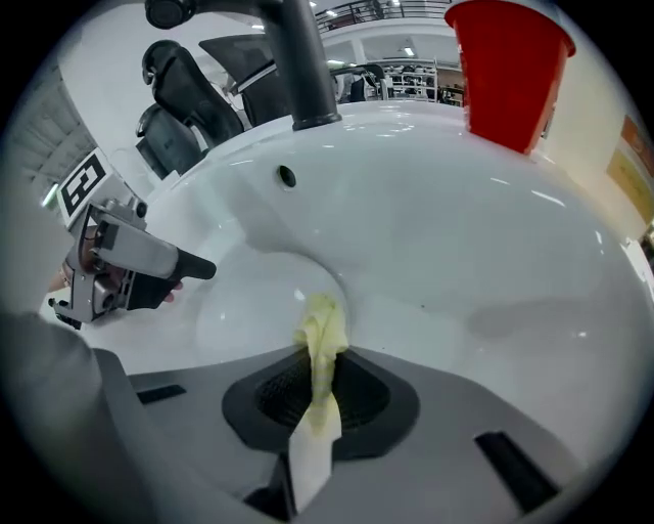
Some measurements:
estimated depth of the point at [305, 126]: 10.1 centimetres
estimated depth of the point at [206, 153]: 57.7 centimetres
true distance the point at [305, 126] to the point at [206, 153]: 91.9 centimetres
